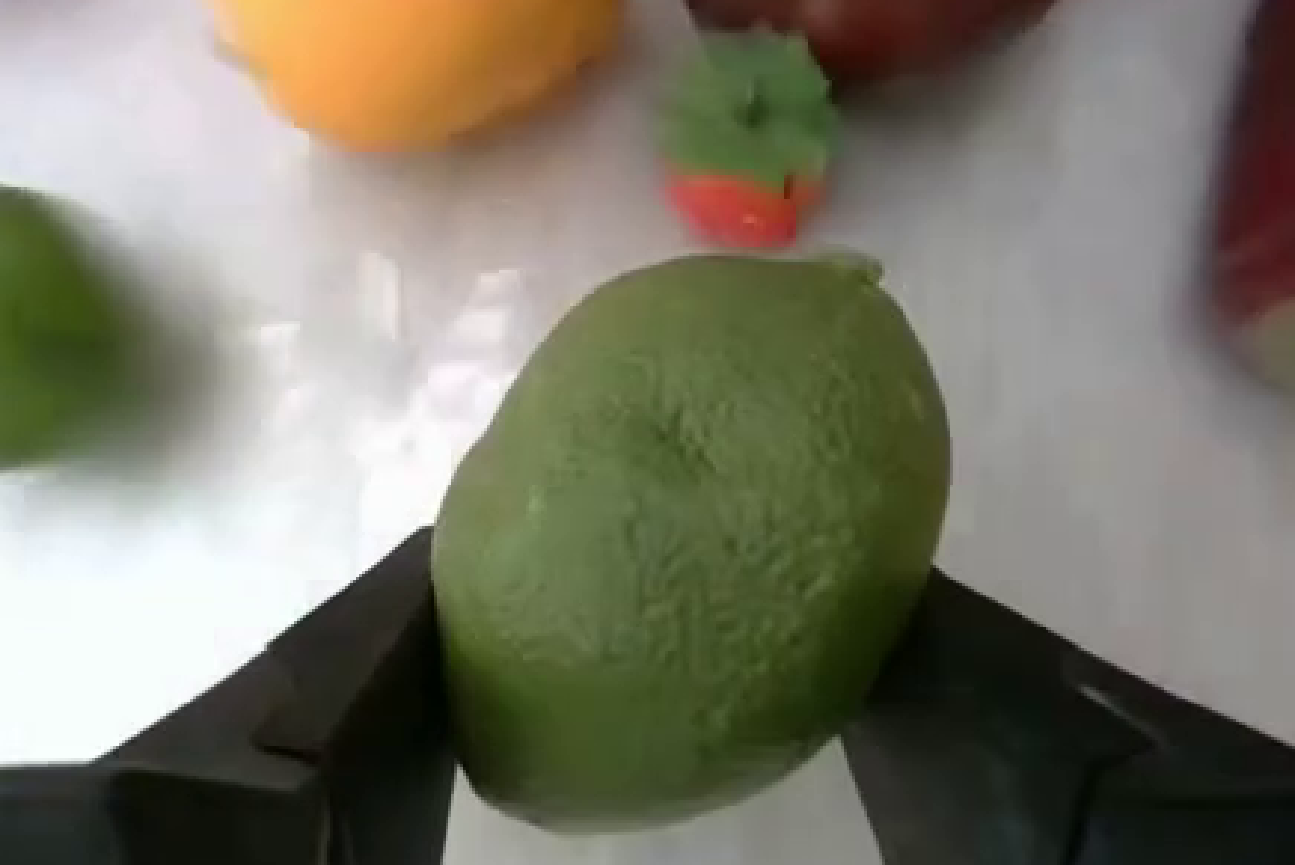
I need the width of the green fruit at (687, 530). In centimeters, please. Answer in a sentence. The green fruit at (687, 530) has a width of 4.4 centimeters.
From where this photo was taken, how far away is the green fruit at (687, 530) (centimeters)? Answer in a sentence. The distance between the lens and the green fruit at (687, 530) is 7.5 centimeters.
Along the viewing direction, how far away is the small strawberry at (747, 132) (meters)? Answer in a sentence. From the viewpoint of this photo, the small strawberry at (747, 132) is 0.152 meters away.
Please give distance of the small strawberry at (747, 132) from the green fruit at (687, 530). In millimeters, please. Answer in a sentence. The estimated distance from the green fruit at (687, 530) to the small strawberry at (747, 132) is 96 millimeters.
